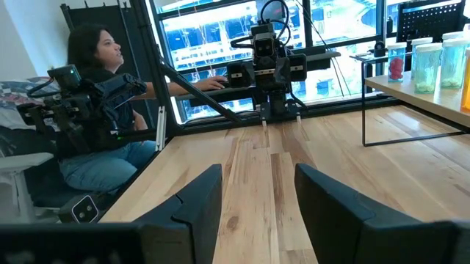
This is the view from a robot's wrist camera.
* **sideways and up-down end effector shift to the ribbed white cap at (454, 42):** 26 centimetres to the right; 6 centimetres up.
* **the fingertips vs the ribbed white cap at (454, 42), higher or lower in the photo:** Lower.
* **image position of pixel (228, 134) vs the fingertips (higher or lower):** Higher.
